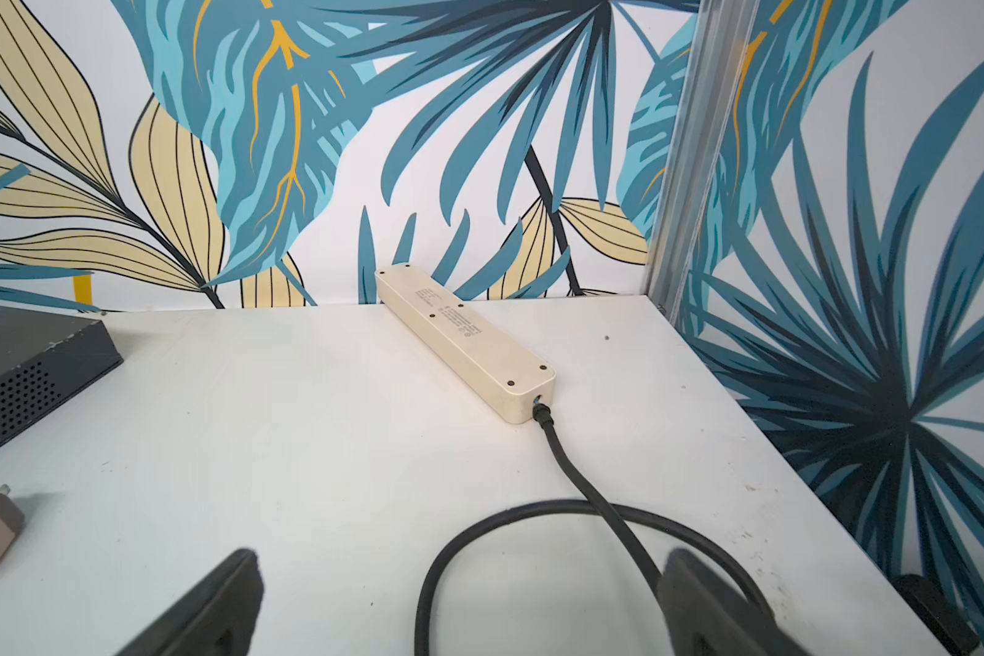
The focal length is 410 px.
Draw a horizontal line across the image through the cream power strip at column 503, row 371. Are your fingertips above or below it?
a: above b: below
b

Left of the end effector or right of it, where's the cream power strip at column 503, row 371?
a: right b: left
a

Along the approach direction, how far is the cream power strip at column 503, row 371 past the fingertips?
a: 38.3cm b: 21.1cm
b

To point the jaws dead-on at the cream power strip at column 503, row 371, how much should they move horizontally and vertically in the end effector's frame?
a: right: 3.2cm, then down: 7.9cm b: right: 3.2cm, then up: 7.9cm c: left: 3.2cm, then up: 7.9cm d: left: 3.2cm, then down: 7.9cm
a

